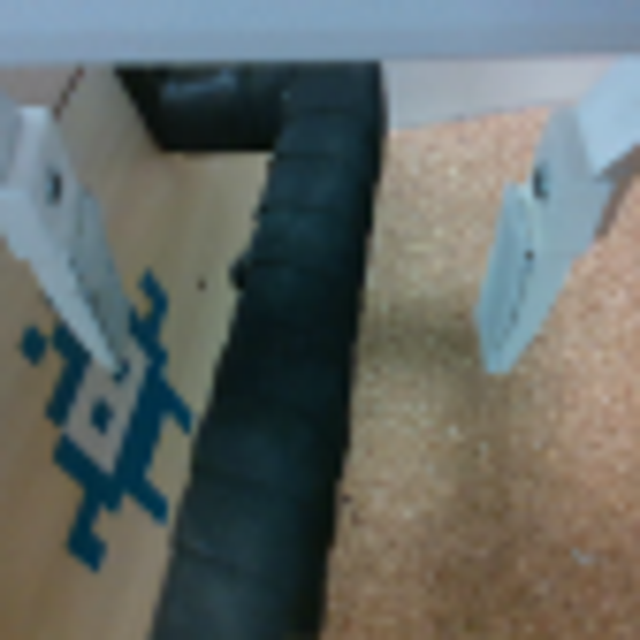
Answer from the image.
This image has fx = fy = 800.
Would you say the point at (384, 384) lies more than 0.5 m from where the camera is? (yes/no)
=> No
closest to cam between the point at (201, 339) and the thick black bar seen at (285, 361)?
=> The thick black bar seen at (285, 361)
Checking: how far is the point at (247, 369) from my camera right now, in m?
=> 0.166 m
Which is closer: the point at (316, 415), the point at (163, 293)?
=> The point at (316, 415)
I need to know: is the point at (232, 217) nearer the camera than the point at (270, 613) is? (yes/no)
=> No
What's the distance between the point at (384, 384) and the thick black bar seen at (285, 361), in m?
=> 0.173 m
